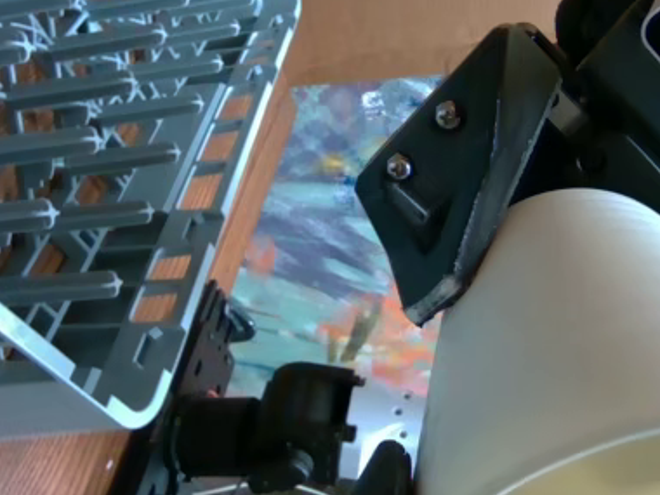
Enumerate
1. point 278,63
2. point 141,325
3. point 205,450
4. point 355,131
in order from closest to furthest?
point 141,325, point 205,450, point 278,63, point 355,131

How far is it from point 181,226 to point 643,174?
1.042ft

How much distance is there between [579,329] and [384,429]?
0.349m

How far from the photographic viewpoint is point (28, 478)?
14.38 inches

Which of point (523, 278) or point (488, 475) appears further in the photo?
point (523, 278)

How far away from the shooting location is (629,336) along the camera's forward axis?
69mm

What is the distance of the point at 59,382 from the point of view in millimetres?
267

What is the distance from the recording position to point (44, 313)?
36.8cm

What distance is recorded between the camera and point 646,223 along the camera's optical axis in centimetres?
10.0

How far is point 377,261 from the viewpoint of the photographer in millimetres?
996

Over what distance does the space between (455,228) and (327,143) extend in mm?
778

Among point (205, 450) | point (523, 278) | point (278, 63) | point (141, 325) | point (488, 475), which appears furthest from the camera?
point (278, 63)

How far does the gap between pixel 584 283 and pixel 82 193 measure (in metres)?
0.388

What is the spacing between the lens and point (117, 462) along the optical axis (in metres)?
0.436

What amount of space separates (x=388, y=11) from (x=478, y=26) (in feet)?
0.386

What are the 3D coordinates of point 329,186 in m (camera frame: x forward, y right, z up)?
(0.926, 0.002, 0.098)

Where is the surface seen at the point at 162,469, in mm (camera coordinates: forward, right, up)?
(449, -127, -171)

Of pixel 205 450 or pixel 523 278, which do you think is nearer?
pixel 523 278

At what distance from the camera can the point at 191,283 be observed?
1.221 feet

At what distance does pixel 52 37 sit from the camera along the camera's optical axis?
39.6cm

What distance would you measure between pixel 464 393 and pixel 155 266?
1.105 ft

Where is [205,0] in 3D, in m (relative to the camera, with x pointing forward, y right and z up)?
(0.563, -0.115, 0.233)

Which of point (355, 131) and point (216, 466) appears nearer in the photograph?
point (216, 466)
